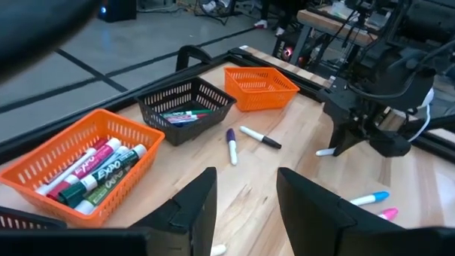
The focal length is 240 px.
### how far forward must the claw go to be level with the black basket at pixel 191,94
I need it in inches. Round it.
17

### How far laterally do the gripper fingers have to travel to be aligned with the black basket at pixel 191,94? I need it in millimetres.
left 88

